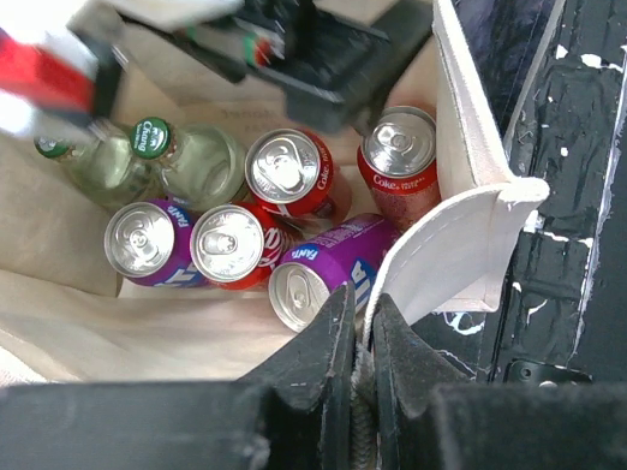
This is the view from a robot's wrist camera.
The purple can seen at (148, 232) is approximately 0.06 m in width.
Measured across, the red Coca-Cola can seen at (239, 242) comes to 0.06 m.
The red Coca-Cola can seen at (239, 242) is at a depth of 0.32 m.
